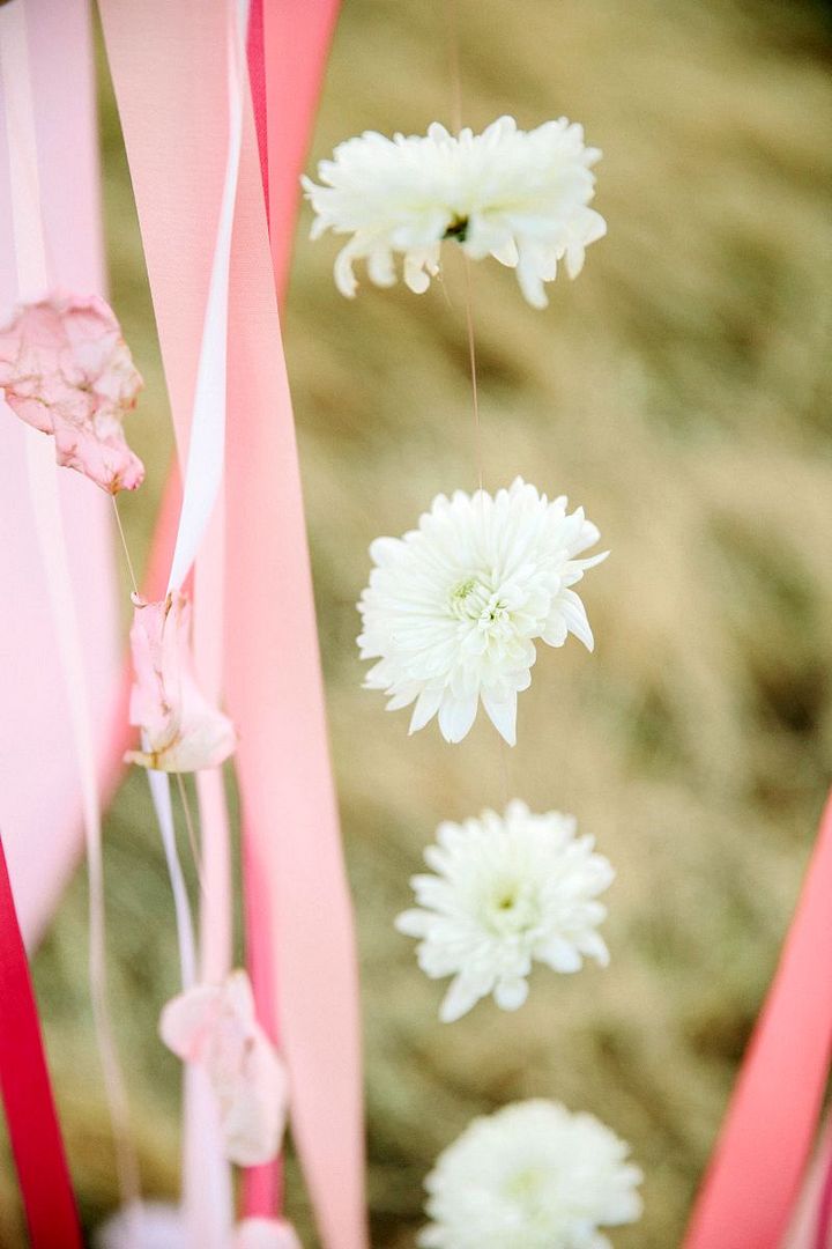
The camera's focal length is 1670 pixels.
[request] Roughly how long would you say the white chrysanthemum flower at <460, 202> is?
[reply] 0.07 m.
[request] Can you tell how far the white chrysanthemum flower at <460, 202> is from the camera?
[reply] 0.39 m.
